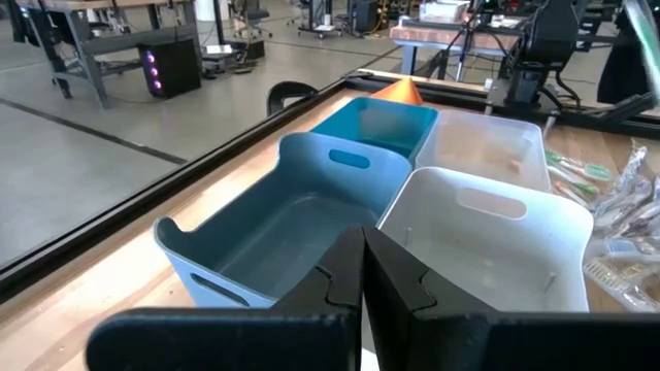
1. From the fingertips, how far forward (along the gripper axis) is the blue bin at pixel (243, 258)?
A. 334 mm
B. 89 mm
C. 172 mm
C.
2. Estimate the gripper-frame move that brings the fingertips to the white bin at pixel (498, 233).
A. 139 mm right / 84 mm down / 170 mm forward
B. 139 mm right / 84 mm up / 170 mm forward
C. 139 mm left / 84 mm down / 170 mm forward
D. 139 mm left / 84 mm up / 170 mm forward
A.
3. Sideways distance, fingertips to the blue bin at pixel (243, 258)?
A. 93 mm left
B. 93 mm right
A.
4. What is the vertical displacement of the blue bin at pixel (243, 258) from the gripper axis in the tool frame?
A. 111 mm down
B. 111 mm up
A.
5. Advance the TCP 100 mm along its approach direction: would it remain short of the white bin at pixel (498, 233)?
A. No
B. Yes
B.
